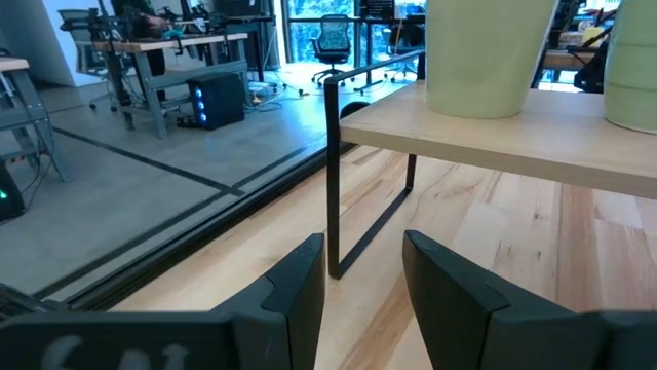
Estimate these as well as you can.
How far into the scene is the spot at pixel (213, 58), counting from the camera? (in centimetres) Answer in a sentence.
The depth of the spot at pixel (213, 58) is 337.6 cm.
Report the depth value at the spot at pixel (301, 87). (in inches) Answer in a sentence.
The camera is separated from the spot at pixel (301, 87) by 186.1 in.
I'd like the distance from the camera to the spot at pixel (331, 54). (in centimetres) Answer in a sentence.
The spot at pixel (331, 54) is at a depth of 480.0 cm.
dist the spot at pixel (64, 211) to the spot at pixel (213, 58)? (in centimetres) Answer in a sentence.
Measured in 3D, the distance from the spot at pixel (64, 211) to the spot at pixel (213, 58) is 203.7 cm.
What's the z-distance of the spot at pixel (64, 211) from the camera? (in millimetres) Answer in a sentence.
The depth of the spot at pixel (64, 211) is 2036 mm.
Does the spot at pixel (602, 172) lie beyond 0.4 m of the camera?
No
